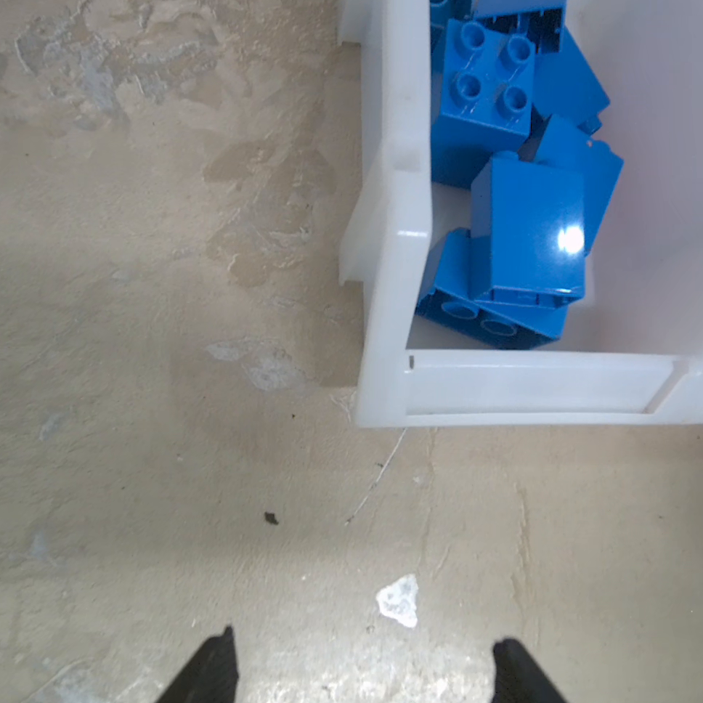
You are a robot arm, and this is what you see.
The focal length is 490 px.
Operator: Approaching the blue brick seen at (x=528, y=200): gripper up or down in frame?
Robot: up
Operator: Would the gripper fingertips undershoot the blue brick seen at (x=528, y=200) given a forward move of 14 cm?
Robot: No.
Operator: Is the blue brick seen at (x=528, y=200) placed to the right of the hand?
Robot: Yes.
